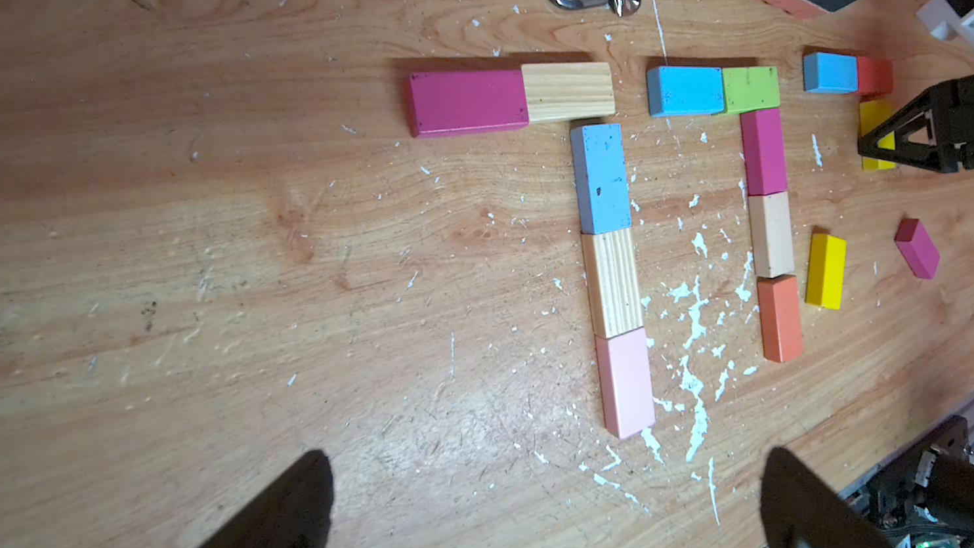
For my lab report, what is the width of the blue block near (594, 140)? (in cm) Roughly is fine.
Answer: roughly 3 centimeters
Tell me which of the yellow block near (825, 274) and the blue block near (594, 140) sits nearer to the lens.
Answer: That's the blue block.
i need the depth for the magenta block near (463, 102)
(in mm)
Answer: It's 222 millimeters away.
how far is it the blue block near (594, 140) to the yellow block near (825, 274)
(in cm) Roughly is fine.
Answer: Estimated: 25 centimeters.
